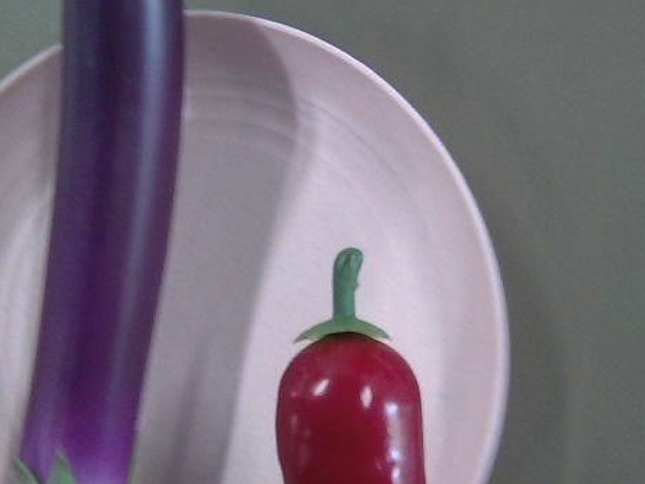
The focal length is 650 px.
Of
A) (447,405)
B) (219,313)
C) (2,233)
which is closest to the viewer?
(447,405)

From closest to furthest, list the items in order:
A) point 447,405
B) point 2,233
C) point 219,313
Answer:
point 447,405 → point 219,313 → point 2,233

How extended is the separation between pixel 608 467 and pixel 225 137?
0.184 m

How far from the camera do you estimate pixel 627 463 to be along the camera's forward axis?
0.719 feet

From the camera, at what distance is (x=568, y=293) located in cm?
23.1

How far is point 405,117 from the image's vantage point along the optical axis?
23.3 cm

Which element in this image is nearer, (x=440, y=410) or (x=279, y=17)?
(x=440, y=410)

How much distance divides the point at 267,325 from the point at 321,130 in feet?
0.250

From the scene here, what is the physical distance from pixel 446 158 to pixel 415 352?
69 mm

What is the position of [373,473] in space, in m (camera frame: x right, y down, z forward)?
(0.011, 0.048, 0.133)

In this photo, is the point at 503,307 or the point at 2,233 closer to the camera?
the point at 503,307

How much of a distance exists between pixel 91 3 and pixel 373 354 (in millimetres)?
161

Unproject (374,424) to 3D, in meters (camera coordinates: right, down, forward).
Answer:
(0.011, 0.039, 0.136)

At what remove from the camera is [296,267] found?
0.800 ft

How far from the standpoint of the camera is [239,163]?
255 millimetres

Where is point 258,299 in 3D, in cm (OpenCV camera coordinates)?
(-2.4, 2.2, 24.5)

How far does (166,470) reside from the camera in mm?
240

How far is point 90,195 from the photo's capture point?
0.224 m

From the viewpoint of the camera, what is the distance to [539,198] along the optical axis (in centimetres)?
23.9

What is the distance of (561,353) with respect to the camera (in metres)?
0.228

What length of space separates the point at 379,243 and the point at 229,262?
0.058 metres

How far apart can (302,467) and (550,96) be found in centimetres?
17.4

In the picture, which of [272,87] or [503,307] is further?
[272,87]
